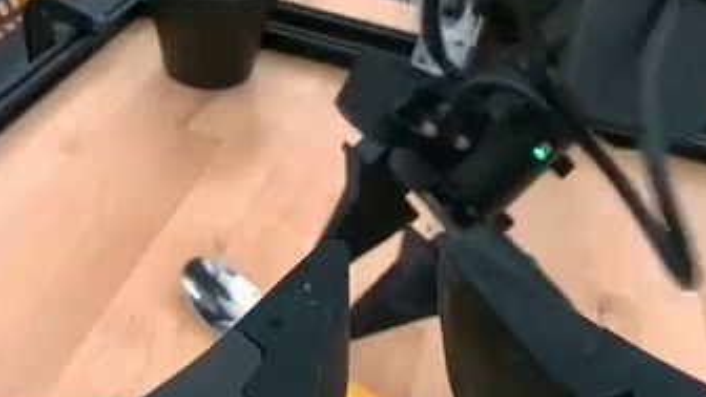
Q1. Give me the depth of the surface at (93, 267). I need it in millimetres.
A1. 436 millimetres

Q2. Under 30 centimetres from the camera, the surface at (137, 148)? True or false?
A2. False

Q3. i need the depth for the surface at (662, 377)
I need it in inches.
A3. 2.6 inches

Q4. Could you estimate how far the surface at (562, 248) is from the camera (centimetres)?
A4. 51.8 centimetres

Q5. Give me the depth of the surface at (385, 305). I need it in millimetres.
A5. 338 millimetres

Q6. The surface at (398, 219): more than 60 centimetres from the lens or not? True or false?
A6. False

